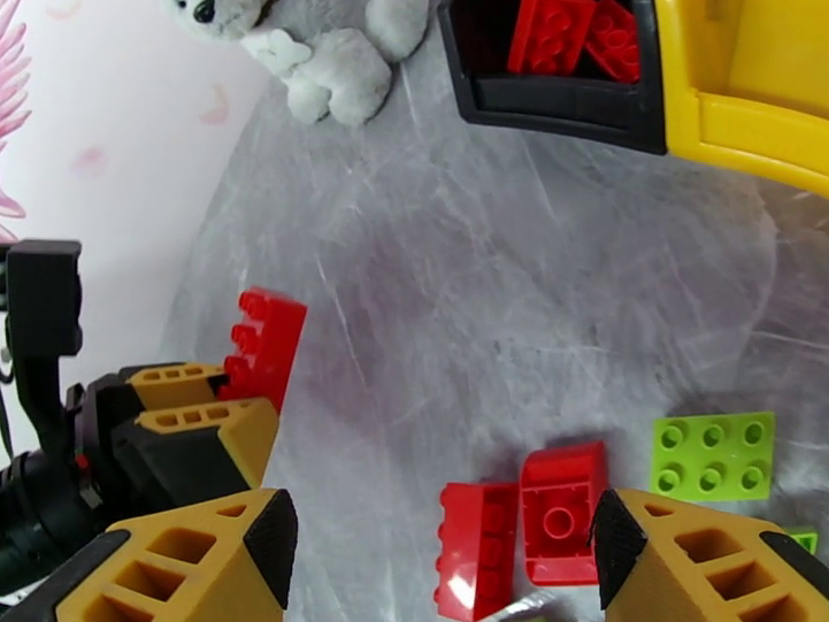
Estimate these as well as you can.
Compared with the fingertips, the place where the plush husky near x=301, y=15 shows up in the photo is higher.
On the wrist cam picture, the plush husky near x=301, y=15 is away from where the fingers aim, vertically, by 4.4 inches up.
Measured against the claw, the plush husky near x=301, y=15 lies left.
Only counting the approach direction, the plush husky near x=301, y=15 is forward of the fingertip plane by 11.2 inches.
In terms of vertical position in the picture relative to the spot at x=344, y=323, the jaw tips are further down.
